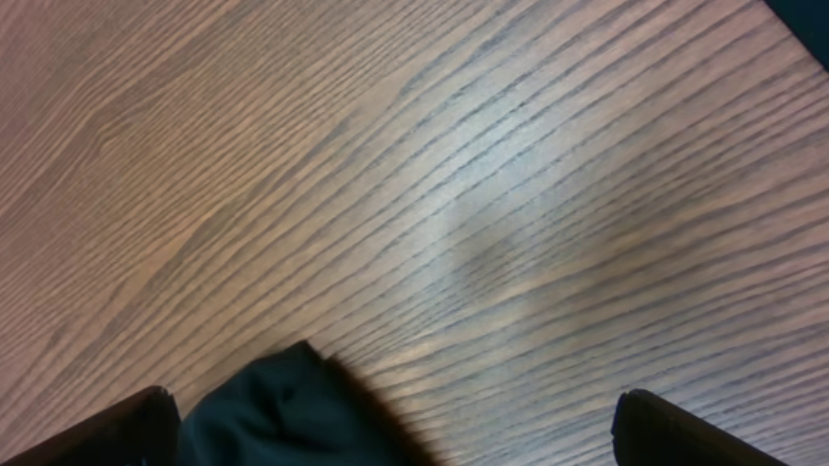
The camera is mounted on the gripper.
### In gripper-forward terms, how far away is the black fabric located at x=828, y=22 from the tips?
That'd be 13 cm.

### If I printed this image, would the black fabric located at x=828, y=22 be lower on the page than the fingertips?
No.

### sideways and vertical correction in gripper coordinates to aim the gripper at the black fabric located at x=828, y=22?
Shift 17 cm to the right and 7 cm up.

